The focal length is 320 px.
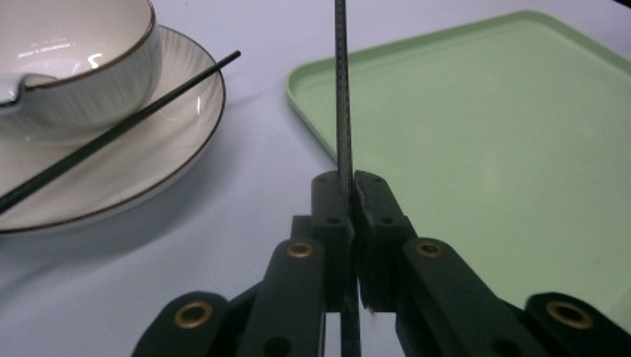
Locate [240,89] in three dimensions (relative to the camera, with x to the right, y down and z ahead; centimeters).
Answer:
(-6.1, -7.1, 25.9)

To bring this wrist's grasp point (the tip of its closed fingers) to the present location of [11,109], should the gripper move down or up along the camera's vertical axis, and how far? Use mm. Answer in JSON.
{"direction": "up", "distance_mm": 31}

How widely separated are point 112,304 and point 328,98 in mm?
198

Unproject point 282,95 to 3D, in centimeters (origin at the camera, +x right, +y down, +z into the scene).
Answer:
(-2.7, -6.7, 26.2)

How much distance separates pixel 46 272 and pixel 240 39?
236 millimetres

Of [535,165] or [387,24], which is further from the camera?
[387,24]

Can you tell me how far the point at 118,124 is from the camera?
0.17m

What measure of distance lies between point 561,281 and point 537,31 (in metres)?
0.34

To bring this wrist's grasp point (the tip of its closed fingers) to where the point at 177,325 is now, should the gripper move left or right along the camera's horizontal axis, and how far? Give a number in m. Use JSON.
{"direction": "left", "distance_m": 0.033}

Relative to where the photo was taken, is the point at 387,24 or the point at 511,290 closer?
the point at 511,290

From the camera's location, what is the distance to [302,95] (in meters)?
0.26

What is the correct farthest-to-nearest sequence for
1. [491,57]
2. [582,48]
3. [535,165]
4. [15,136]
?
[582,48]
[491,57]
[535,165]
[15,136]

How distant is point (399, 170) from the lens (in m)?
0.23

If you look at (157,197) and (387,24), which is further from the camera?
(387,24)

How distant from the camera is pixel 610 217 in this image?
231 mm

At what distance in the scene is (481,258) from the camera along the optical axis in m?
0.20

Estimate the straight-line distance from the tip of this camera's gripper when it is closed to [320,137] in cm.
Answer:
12.0

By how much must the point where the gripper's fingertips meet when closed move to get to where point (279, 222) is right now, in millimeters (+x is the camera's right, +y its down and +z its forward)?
(-31, 19, 80)

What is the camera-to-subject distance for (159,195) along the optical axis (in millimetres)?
193

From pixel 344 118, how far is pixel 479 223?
0.14m

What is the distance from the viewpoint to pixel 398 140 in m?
0.24

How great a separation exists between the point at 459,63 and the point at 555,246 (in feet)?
0.65

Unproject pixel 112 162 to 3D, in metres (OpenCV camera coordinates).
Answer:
(-0.124, -0.010, 0.195)

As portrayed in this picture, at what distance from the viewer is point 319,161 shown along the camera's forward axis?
0.23 m

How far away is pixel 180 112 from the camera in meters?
0.22

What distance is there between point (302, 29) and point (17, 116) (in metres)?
0.26

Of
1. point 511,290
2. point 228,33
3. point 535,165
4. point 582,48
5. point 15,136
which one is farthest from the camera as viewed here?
point 582,48
